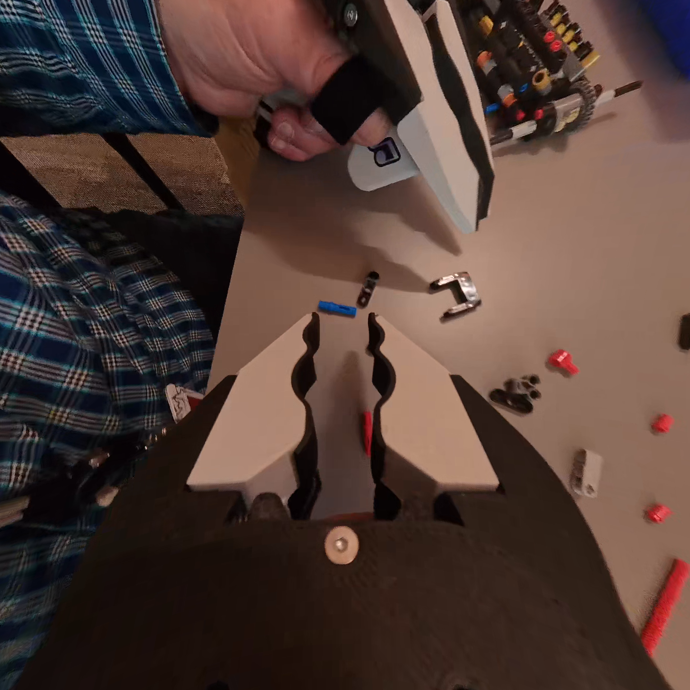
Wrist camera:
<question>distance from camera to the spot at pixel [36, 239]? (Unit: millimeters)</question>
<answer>174 millimeters</answer>
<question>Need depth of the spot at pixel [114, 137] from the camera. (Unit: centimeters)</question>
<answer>48.2 centimeters</answer>
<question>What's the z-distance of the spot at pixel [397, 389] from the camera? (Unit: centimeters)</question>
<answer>8.8 centimeters</answer>
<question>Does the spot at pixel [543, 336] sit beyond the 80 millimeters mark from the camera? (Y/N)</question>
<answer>Y</answer>
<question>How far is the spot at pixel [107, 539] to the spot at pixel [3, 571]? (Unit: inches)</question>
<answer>5.3 inches</answer>
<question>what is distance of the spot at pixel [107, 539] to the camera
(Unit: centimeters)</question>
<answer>5.3 centimeters</answer>
